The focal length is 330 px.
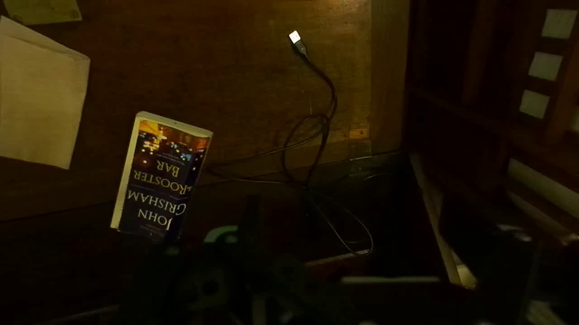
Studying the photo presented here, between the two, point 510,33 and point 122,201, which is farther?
point 122,201

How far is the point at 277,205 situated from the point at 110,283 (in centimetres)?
33.6

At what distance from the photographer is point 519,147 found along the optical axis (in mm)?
454

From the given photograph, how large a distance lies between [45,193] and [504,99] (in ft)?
2.26

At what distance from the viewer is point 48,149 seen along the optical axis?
48.0cm

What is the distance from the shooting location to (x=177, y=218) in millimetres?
524

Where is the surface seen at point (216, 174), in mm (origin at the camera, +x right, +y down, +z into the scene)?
(-126, 16, 554)

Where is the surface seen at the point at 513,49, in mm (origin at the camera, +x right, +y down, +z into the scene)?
(289, -150, 433)

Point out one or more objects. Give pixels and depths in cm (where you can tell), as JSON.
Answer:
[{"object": "cable", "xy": [333, 96]}, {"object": "paperback book", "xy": [165, 180], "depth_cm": 49.7}]

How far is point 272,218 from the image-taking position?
0.61m

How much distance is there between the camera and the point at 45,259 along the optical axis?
0.56m

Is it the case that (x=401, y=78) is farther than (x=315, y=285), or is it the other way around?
(x=401, y=78)

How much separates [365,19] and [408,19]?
6.8 centimetres

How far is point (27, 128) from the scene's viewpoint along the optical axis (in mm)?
463

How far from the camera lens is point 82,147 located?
1.612 ft

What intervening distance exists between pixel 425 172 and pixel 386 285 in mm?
559

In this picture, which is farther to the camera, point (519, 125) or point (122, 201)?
point (122, 201)

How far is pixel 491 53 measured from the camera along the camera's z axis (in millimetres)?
470
